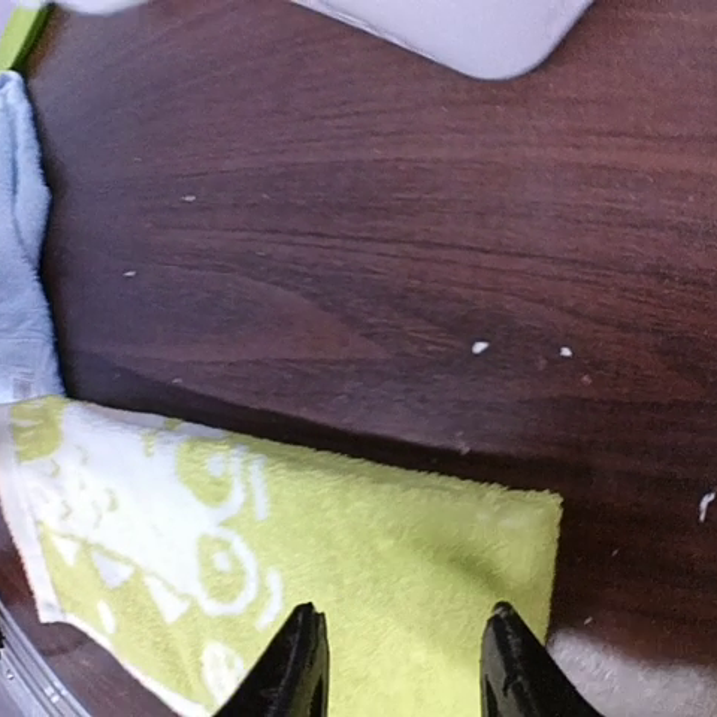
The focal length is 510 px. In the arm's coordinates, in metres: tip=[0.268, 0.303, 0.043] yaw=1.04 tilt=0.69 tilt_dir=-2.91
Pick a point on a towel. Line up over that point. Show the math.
Towel: pixel (172, 538)
Where the gripper would land: (445, 593)
Gap right in the image ≈ -0.100 m
Gap up in the image ≈ -0.002 m
Image right, in the arm's axes = (cos(yaw), sin(yaw)) = (cos(1.04), sin(1.04)) = (0.506, 0.862)
Image up, in the arm's axes = (-sin(yaw), cos(yaw)) = (-0.862, 0.506)
Move = gap right * image right + gap up * image up = -0.100 * (0.506, 0.862) + (-0.002) * (-0.862, 0.506) = (-0.049, -0.087) m
Goal = tip + move = (0.268, 0.303) + (-0.049, -0.087) = (0.219, 0.216) m
Distance to move = sqrt((-0.049)^2 + (-0.087)^2) = 0.100 m
Lined up to begin with (within 0.02 m)? 0.100 >= 0.02, so no
